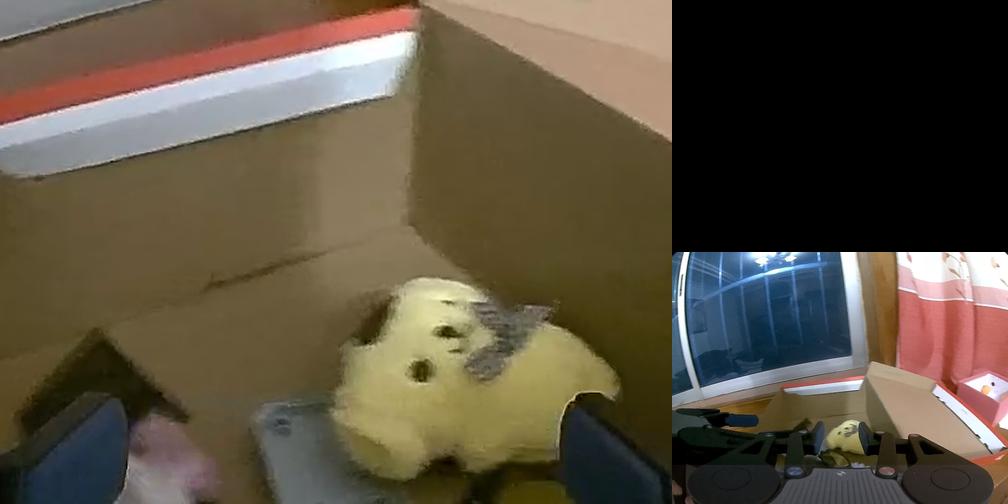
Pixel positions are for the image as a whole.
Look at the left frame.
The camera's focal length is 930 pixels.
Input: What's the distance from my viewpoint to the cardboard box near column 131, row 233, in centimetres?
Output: 38.7cm
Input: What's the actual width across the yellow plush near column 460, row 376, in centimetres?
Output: 8.3cm
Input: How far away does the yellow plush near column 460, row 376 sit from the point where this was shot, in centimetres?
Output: 32.1cm
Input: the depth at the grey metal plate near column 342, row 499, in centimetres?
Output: 31.3cm
